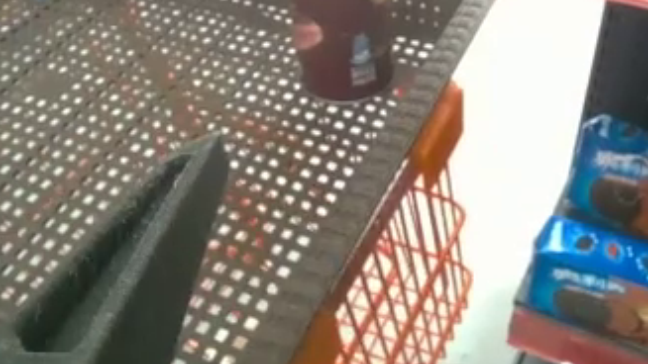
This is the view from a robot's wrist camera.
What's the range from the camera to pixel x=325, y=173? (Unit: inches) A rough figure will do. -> approximately 15 in
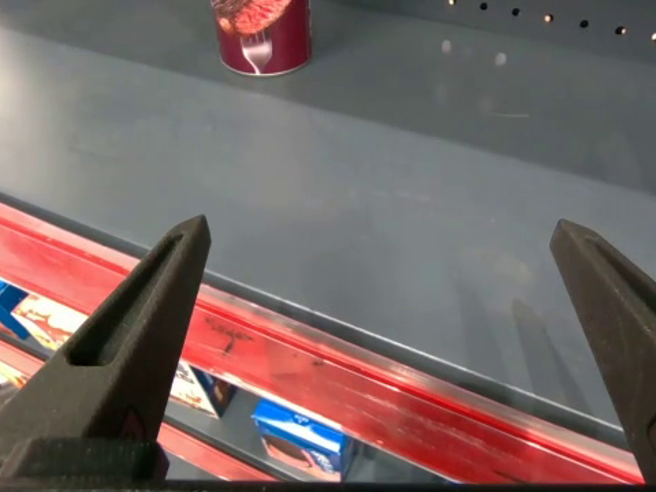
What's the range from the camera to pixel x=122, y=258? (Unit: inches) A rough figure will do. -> approximately 8 in
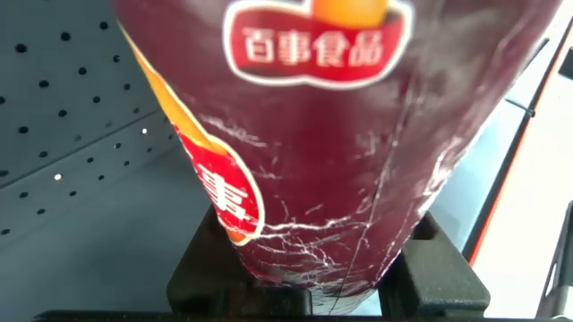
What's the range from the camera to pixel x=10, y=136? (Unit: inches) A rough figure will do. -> approximately 8 in
